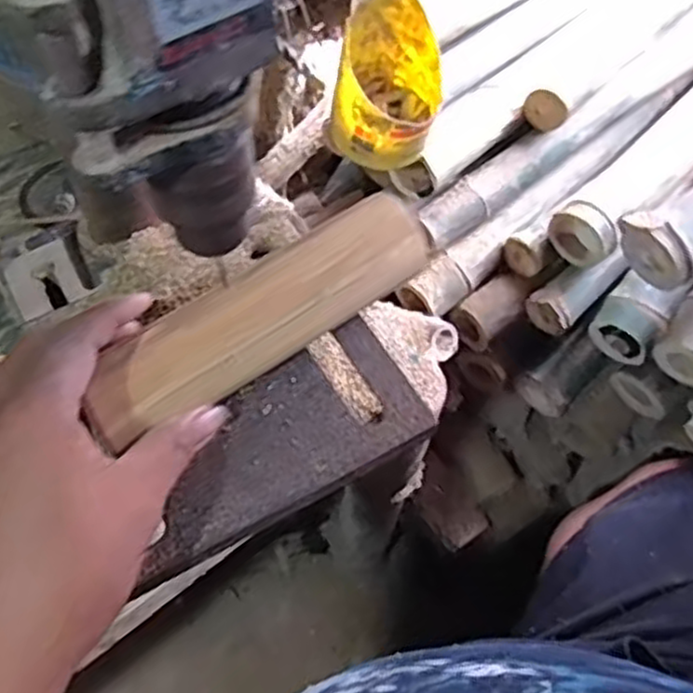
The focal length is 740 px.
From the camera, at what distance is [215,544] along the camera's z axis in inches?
12.87

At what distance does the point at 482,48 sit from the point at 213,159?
0.628 meters

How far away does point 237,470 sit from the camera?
1.123 feet

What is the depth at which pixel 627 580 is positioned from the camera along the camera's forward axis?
1.934 ft

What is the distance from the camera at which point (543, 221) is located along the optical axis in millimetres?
804

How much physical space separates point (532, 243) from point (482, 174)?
0.088 meters

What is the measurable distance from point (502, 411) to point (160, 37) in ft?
2.524

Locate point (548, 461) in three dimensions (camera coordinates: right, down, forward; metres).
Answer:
(0.241, 0.132, 0.939)

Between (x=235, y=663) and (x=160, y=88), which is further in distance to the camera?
(x=235, y=663)

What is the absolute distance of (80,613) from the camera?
0.882ft

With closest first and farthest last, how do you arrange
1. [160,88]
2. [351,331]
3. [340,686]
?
1. [160,88]
2. [351,331]
3. [340,686]

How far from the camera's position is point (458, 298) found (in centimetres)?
76.9

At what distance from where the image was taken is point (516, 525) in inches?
38.48

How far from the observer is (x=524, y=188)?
79.5cm

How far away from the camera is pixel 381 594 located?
3.502 ft

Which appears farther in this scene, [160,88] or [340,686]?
[340,686]

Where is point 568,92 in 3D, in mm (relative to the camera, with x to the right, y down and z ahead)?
(232, -267, 764)

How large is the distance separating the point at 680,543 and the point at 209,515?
1.372ft

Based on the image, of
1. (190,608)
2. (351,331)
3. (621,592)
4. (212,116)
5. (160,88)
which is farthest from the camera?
(190,608)

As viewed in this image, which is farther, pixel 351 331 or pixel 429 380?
pixel 429 380

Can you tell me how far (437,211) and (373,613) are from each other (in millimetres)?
581

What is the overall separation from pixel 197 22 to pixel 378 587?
970 mm

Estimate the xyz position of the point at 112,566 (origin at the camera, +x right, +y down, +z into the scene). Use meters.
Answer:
(-0.085, 0.078, 0.278)
